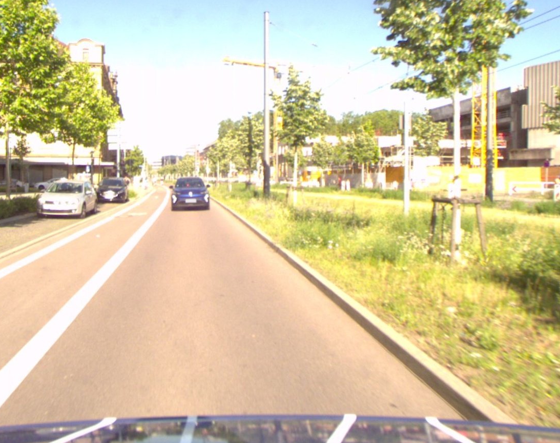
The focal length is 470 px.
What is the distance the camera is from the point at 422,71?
7.60 metres

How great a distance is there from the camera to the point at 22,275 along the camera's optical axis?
7580 mm

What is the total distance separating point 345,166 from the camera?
7534 cm

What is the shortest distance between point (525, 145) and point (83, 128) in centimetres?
7280

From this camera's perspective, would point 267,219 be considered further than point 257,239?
Yes

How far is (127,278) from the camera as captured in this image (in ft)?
24.8

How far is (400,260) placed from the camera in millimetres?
8246

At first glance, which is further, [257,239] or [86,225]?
[86,225]

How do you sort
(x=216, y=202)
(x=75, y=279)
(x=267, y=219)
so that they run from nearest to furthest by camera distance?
(x=75, y=279)
(x=267, y=219)
(x=216, y=202)

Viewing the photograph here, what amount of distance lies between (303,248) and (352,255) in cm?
87

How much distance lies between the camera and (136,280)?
293 inches

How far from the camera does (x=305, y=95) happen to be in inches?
713

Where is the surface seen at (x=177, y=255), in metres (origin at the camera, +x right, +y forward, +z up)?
(-2.27, 9.80, -0.71)

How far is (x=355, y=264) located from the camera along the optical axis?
8.01 metres

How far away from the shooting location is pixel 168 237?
12446mm

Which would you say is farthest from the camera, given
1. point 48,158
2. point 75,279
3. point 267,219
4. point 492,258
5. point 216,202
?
point 48,158

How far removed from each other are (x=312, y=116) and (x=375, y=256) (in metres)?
11.5

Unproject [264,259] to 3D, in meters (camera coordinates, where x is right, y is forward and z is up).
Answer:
(-0.39, 9.49, -0.73)

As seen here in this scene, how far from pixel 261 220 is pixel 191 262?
6.40 meters

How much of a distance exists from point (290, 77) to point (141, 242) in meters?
9.91

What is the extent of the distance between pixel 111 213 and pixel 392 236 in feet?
48.8

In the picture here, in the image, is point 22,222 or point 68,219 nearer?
point 22,222

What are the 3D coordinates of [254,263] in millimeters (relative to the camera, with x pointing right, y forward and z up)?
(-556, 8936, -778)
